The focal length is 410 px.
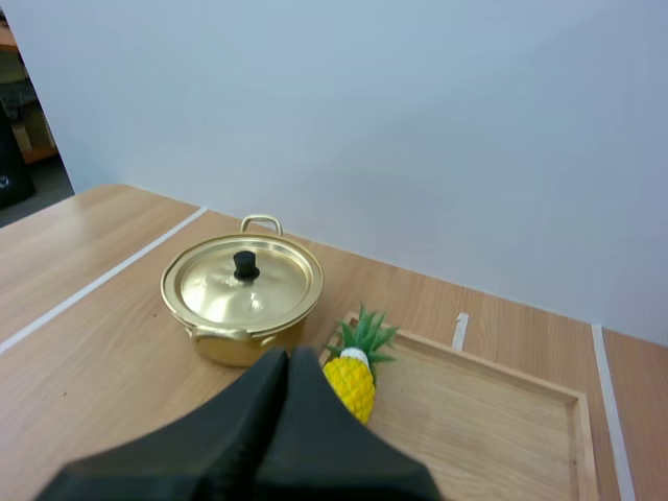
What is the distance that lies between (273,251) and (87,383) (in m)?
0.236

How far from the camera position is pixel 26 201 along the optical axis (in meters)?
1.797

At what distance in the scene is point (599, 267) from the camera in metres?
0.484

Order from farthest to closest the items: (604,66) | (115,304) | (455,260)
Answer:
(455,260), (115,304), (604,66)

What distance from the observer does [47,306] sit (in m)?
0.478

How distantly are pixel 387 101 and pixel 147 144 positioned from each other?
0.419 meters

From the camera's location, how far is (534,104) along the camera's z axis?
1.375ft

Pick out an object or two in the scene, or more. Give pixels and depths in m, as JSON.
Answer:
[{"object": "tray", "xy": [480, 418], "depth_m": 0.390}]

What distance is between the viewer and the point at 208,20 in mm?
505

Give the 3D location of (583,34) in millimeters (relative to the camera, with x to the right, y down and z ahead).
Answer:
(230, -205, 372)

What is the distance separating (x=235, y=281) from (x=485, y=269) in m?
0.331

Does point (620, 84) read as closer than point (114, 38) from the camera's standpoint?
Yes

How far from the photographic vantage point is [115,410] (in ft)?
1.237

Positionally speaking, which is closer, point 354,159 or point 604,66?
point 604,66

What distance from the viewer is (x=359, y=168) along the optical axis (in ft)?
1.774

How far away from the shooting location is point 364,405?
34.2 centimetres

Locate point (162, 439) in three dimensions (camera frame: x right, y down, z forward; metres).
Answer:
(-0.027, 0.028, 0.061)

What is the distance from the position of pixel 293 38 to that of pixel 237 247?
0.851ft
